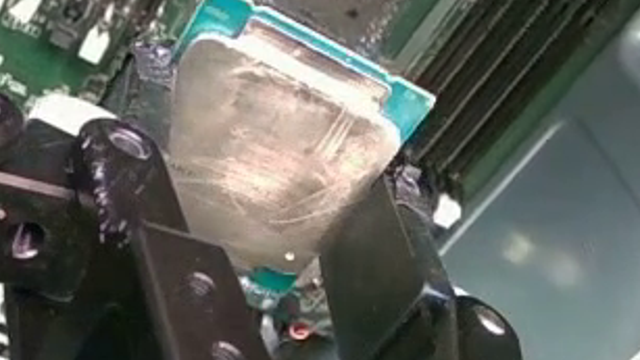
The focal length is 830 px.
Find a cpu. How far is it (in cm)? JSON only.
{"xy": [276, 134], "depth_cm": 14.3}
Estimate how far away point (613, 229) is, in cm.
23.6
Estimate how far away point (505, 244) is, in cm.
28.0
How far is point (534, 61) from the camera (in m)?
0.27
